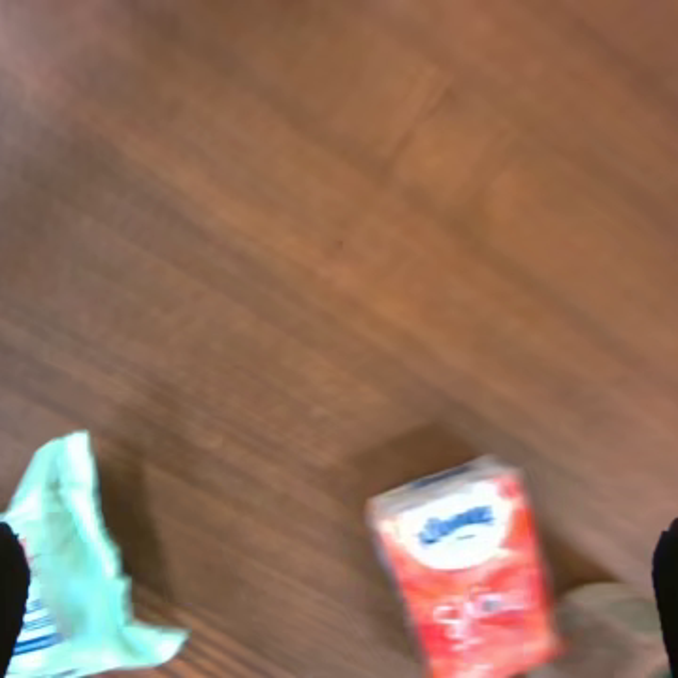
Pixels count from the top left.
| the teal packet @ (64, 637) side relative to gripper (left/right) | left |
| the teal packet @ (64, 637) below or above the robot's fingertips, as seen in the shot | below |
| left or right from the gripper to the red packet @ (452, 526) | right |
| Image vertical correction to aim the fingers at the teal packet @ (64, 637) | down |
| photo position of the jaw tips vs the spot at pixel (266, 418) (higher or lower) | lower |
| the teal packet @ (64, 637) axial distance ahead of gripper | 2.6 inches |
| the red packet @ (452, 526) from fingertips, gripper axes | right: 1.5 inches, down: 3.2 inches, forward: 3.7 inches |
